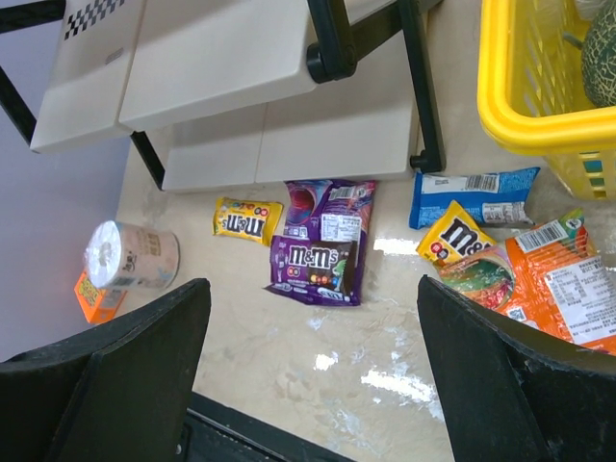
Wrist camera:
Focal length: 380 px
How far to go forward till I'm level with the yellow plastic basket at (535,110)?
[A] 2.3 inches
[B] 3.9 inches
[C] 11.1 inches
[D] 6.6 inches
B
Looking at this frame, how far are the fingertips from the blue packet at (495,197)?
[A] 10.8 inches
[B] 26.1 inches
[C] 16.8 inches
A
Should the end effector go left or right so it's aligned with the yellow plastic basket at (535,110)?
[A] right
[B] left
A
